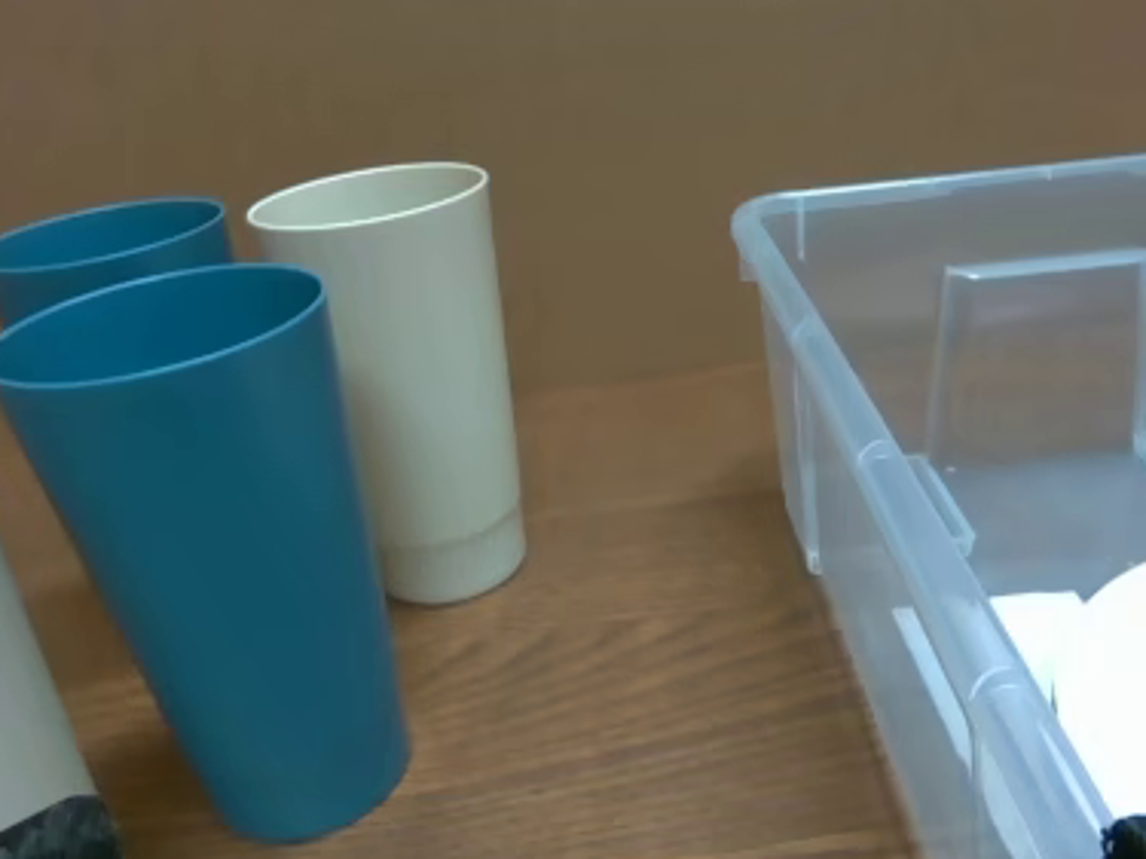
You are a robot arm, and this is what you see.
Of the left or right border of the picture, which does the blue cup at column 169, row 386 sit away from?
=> right
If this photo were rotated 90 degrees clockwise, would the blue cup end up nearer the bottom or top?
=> top
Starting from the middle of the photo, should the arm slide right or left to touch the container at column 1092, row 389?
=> right
